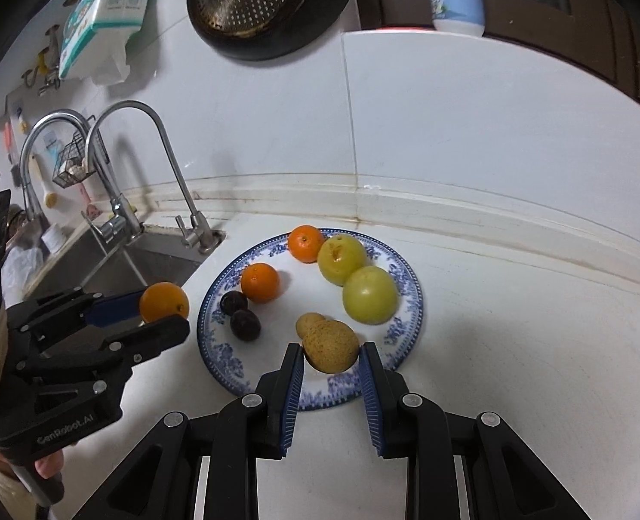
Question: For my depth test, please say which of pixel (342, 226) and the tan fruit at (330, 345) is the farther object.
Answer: pixel (342, 226)

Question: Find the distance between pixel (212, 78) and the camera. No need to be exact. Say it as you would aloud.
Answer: two hundred eighty-six millimetres

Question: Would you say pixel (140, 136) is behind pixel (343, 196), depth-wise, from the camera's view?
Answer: yes

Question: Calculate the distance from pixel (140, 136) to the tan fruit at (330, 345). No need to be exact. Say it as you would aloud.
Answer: five hundred sixty-eight millimetres

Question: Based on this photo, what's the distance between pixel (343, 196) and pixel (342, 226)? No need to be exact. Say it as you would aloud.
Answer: thirty-eight millimetres

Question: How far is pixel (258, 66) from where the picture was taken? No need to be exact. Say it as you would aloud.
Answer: two hundred fifty-nine millimetres

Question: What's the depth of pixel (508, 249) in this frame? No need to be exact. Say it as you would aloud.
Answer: two hundred sixty-seven millimetres

